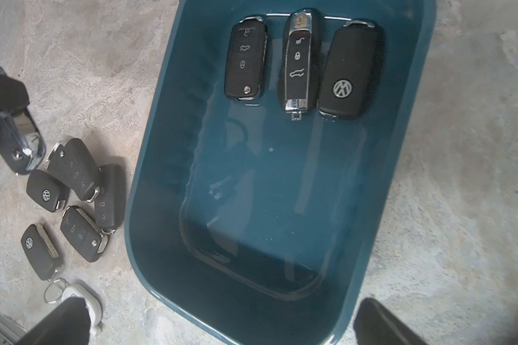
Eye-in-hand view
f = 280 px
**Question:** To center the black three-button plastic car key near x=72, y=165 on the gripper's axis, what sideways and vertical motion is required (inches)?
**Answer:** 6.6 inches to the left, 2.7 inches down

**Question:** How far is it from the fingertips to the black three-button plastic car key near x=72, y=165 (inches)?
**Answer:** 10.8 inches

